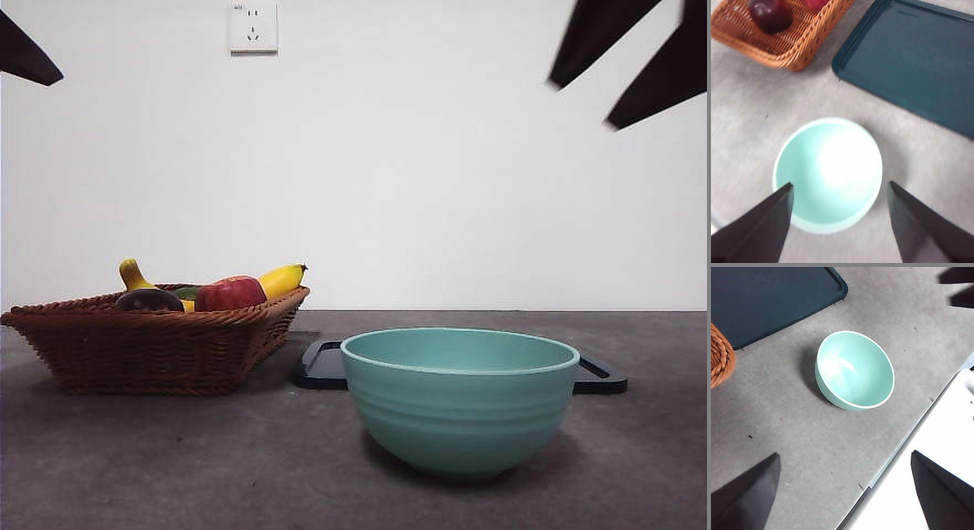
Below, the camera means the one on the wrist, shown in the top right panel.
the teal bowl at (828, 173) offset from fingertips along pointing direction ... 17cm
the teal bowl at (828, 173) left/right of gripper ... Left
